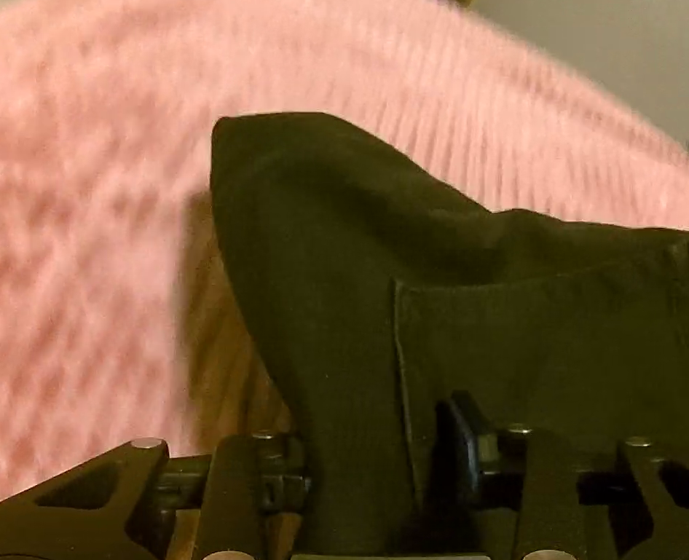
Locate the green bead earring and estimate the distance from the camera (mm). not found
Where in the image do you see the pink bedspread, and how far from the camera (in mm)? (x=22, y=230), 218 mm
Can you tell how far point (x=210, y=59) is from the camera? 335 mm
